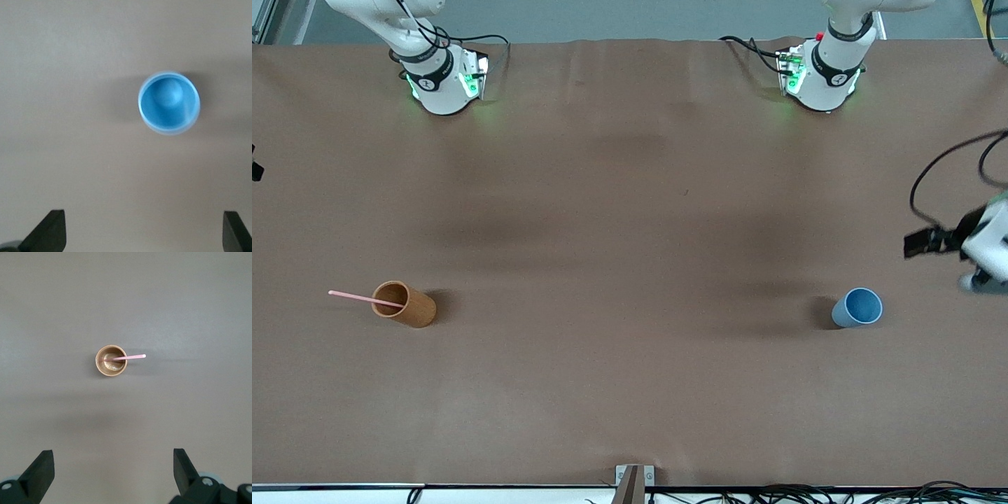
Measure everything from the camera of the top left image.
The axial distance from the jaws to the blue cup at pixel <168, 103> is 28.2 cm.
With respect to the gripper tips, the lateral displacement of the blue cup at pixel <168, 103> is 2.3 cm to the right.
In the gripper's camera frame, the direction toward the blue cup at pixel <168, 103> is up.
